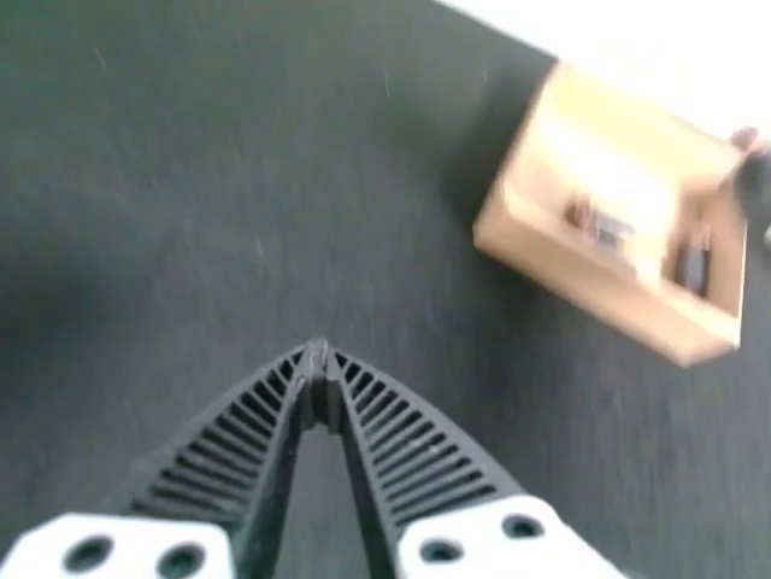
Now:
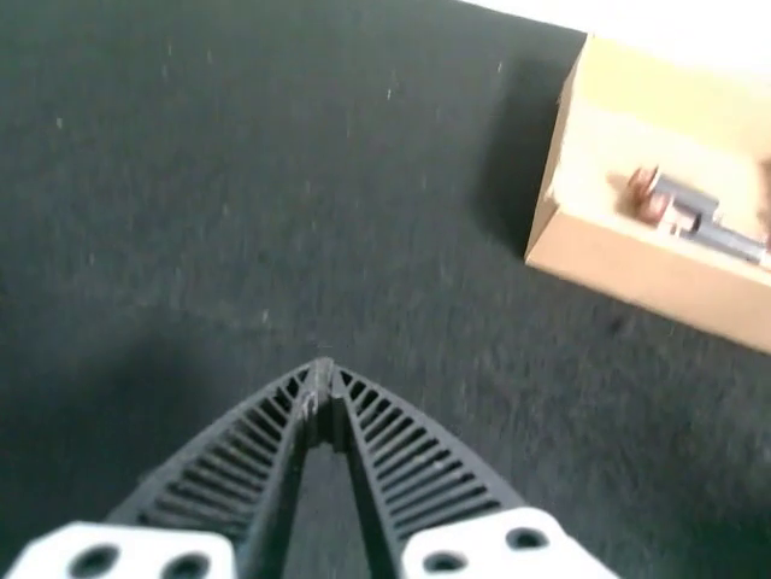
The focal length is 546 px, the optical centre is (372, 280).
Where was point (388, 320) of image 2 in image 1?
[357, 268]
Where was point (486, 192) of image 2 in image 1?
[453, 179]
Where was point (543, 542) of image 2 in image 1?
on the gripper
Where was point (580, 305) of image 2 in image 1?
[510, 282]
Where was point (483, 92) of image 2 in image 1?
[466, 93]
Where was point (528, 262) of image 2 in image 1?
[476, 242]
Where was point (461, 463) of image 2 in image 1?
on the gripper
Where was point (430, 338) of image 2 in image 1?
[388, 288]
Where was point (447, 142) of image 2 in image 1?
[428, 132]
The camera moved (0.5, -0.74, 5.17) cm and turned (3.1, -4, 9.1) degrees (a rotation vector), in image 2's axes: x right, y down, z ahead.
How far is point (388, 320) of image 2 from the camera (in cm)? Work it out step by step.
Match in image 1: (357, 268)
Lens distortion: small
Corrected for the turn = (357, 268) rotated by (-3.1, 4, -9.1) degrees = (396, 297)
Disparity in y = 297 − 320 = -23 px
Pixels from centre = 297 − 280 = 17 px
Depth = (focal length × move down − pixels from centre × move ahead) / disparity = (546 × (-0.74) − 17 × 5.17) / (-23) = (-404.04 − 87.89) / (-23) = -491.93 / (-23) = 21.4 cm
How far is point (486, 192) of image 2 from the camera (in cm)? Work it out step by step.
Match in image 1: (453, 179)
Lens distortion: small
Corrected for the turn = (453, 179) rotated by (-3.1, 4, -9.1) degrees = (477, 194)
Disparity in x = 477 − 486 = -9 px, too small to triangulate
Depth by eye ≈ 26.5 cm
